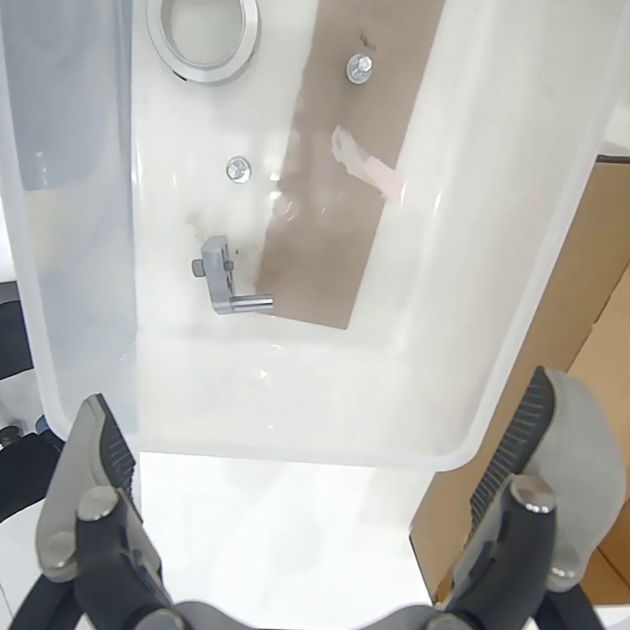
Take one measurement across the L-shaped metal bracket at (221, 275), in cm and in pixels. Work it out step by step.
Physical size ≈ 4.5 cm
Endpoints: (201, 250), (250, 312)
Size in the image = √((250 - 201)² + (312 - 250)²) = 79 px
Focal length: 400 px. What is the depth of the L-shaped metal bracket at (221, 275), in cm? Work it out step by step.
Distance from the camera = focal length · physical size / size in the image = 400 · 4.5 / 79 = 22.8 cm
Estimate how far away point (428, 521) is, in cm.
33.1
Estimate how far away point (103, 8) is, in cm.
16.0
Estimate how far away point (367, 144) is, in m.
0.210
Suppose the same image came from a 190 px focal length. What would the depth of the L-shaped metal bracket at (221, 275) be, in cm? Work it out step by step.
Distance from the camera = focal length · physical size / size in the image = 190 · 4.5 / 79 = 10.8 cm
